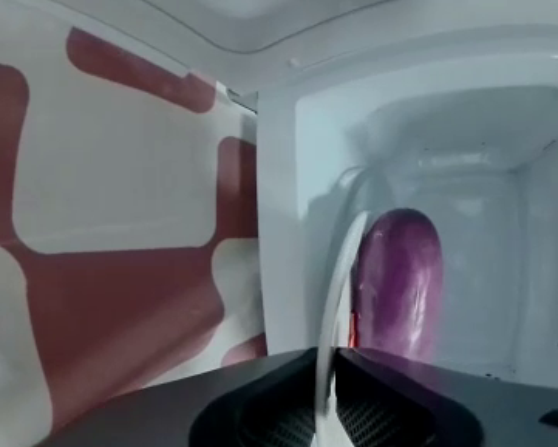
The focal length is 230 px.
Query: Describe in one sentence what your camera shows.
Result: A dark gripper holds a thin white plate edge-on over a white basin with a shiny purple eggplant-like object in it, next to a red and white patterned surface.
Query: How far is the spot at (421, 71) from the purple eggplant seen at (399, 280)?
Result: around 106 millimetres
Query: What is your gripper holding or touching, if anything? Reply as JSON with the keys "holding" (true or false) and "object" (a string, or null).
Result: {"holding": true, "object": "white plate"}
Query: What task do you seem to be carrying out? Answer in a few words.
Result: Moving a plate into or out of a white basin
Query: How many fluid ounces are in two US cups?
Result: Two US cups hold 16 US fluid ounces.
